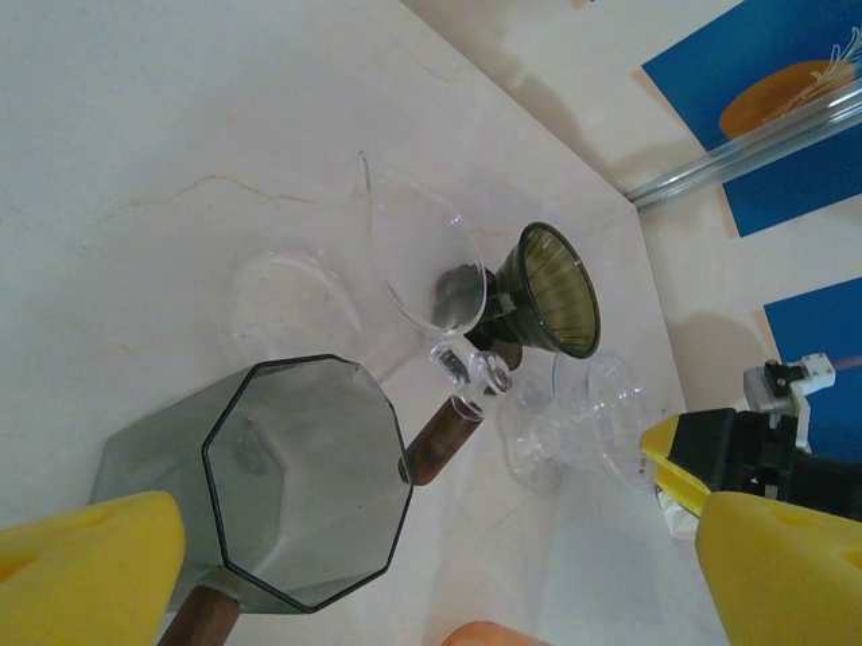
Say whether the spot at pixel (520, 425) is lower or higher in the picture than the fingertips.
higher
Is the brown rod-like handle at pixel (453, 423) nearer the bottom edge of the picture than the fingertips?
no
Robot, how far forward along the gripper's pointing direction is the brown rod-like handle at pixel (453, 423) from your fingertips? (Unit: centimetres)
14.3
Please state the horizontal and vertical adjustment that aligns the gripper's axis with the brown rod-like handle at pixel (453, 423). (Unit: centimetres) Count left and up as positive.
-0.8, -8.5
